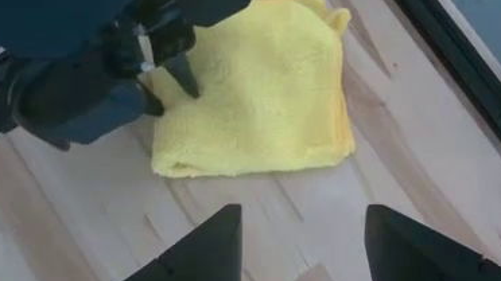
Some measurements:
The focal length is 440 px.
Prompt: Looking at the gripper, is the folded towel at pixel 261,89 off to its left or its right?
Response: left

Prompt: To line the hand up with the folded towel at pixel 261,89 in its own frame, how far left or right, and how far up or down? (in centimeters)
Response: left by 1.2 cm / down by 2.1 cm

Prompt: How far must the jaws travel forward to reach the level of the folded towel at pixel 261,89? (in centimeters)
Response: 23.2 cm

